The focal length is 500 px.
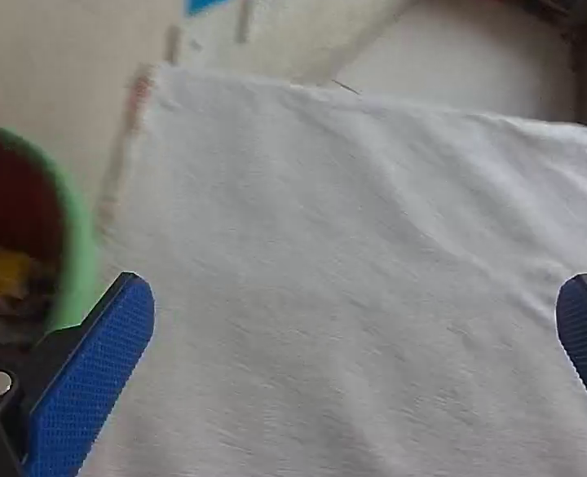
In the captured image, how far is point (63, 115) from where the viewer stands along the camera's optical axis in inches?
19.92

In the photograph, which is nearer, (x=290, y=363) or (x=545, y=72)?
(x=290, y=363)

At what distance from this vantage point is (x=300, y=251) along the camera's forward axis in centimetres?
34.0

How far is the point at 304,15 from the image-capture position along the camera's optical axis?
94.3 centimetres

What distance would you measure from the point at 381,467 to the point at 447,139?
1.044ft

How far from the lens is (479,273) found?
360 mm

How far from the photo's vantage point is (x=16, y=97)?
0.427 meters

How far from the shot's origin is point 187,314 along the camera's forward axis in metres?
0.291

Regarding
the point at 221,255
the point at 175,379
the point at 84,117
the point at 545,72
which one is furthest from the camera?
the point at 545,72

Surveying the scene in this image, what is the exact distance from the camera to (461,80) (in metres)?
1.487

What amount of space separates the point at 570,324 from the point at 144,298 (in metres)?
0.097

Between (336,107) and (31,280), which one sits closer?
(31,280)

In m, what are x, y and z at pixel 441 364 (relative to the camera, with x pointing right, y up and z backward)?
(0.091, -0.083, -0.305)

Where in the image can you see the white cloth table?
(381, 286)

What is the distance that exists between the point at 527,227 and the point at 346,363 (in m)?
0.218

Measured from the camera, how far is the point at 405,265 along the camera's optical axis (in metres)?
0.351

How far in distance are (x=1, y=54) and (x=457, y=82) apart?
1.396 meters

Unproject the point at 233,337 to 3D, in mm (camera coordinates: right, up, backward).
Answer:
(-35, -58, -289)
